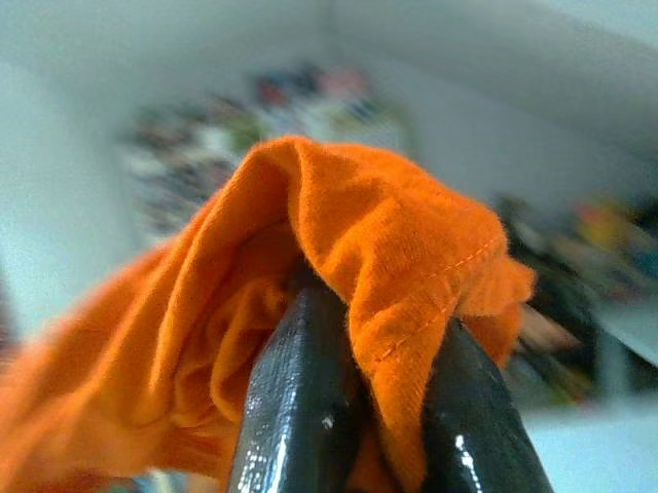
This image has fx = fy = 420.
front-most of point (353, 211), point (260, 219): point (353, 211)
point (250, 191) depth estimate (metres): 0.091
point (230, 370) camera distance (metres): 0.097
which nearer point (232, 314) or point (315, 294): point (315, 294)
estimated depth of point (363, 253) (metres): 0.066
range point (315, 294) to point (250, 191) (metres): 0.032
